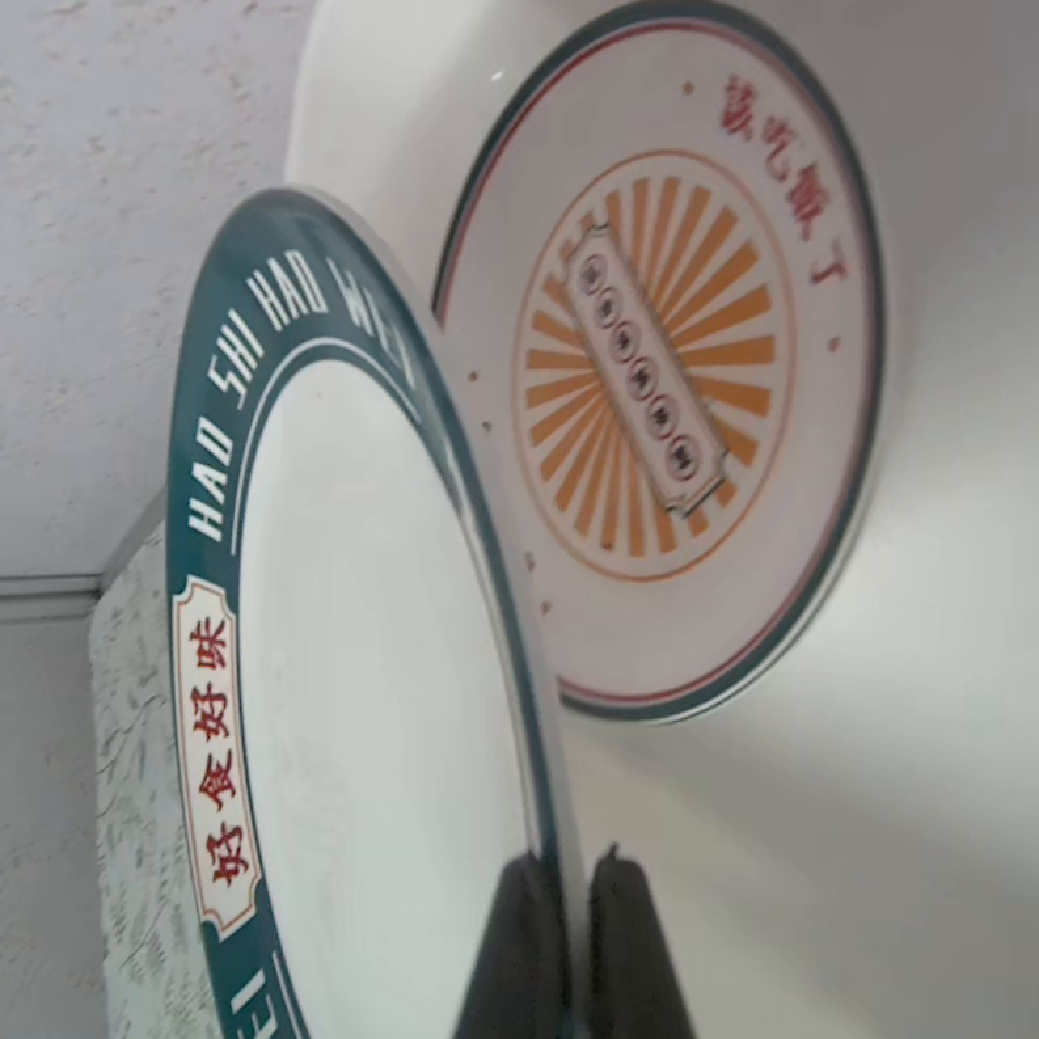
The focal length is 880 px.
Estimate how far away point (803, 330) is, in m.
0.201
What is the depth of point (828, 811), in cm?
20.7
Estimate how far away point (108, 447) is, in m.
0.610
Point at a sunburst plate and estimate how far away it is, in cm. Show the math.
Pixel: (674, 370)
Endpoints: (590, 25), (763, 667)
Span in pixels = √((763 − 590)² + (667 − 25)²) = 665 px
Actual span ≈ 17.5 cm
Depth = focal length × actual span / span in pixels = 880 × 17.5 / 665 = 23.2 cm
